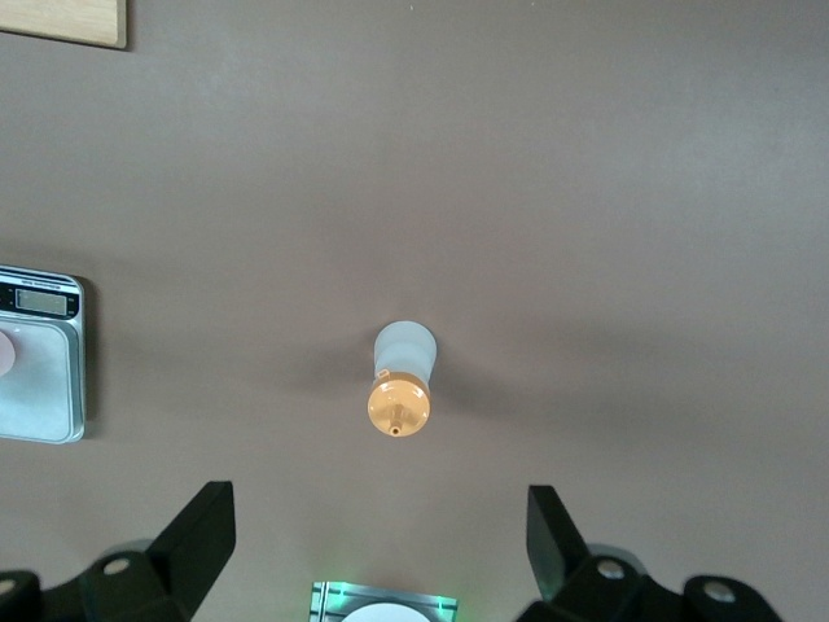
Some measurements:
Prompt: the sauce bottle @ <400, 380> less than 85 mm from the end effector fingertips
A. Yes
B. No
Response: B

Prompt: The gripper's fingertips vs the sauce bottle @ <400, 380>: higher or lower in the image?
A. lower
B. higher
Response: A

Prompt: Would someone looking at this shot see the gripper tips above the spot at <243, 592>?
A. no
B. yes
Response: B

